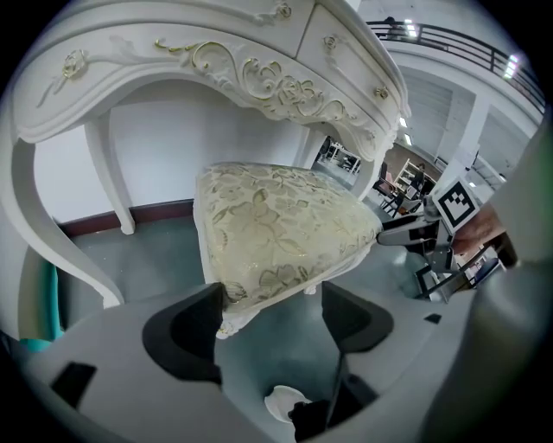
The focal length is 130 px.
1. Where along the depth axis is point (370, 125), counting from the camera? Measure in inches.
I'd say 8.6 inches.
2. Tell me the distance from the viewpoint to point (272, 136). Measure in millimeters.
578 millimeters from the camera.
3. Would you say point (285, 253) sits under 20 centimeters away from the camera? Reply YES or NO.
YES
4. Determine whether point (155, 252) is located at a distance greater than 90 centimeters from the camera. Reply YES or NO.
NO
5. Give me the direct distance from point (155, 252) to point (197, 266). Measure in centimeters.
roughly 21.1 centimeters
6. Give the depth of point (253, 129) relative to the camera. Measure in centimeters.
Its depth is about 51.1 centimeters.
